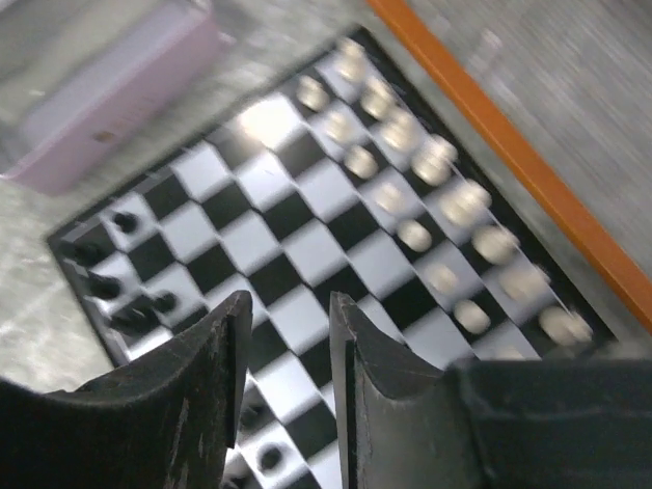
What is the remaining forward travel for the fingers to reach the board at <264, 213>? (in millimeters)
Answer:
roughly 139 mm
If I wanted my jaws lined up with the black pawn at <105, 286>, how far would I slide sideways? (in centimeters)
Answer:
left 13.2 cm
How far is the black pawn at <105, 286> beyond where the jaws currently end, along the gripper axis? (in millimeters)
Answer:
roughly 94 mm
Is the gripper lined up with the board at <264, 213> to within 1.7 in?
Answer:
no
